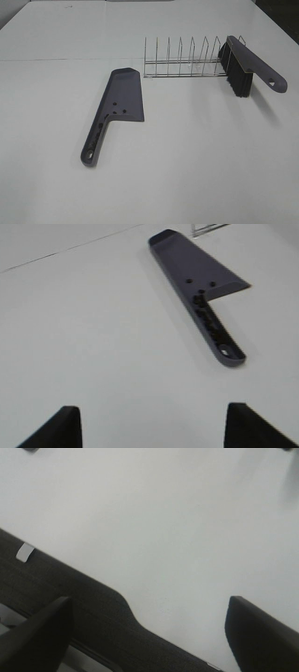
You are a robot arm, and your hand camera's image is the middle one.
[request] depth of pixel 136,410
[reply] 35 cm
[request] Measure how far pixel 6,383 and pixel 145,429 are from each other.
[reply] 16 cm
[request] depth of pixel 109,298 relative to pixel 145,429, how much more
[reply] 15 cm
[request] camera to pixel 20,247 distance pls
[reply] 62 cm
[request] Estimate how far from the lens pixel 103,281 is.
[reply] 51 cm
